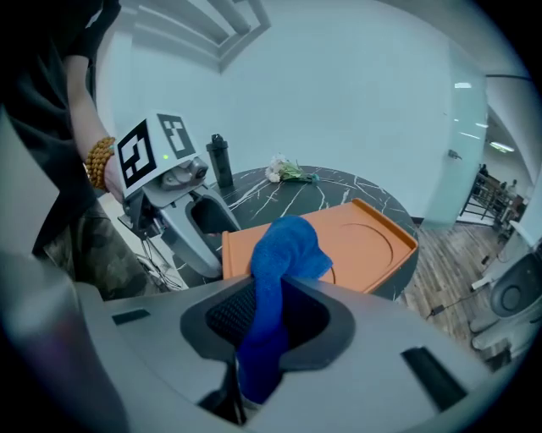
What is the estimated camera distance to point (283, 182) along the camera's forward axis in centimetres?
52.9

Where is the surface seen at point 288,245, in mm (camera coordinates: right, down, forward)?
(15, 28, 111)

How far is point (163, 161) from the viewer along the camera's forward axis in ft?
0.296

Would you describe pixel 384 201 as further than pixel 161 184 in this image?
Yes

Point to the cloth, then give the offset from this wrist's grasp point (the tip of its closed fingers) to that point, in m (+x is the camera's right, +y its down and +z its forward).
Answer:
[284, 254], offset (0.018, -0.018, 0.000)

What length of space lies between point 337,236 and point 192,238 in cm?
17.8

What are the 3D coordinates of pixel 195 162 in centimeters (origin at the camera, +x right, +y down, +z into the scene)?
(-9.4, -6.3, 13.7)

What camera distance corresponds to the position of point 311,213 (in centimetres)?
20.7

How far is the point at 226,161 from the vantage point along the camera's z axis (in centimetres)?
49.2

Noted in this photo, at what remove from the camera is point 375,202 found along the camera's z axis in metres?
0.355

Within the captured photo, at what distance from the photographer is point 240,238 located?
0.560 feet

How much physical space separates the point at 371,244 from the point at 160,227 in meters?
0.259

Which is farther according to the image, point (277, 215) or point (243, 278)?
point (277, 215)

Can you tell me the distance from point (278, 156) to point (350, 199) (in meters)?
0.316

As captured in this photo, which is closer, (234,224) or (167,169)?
(167,169)

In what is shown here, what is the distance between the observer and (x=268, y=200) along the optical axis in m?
0.401

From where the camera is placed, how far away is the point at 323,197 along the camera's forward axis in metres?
0.398

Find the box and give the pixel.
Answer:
(364, 246)

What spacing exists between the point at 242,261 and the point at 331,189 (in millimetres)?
434
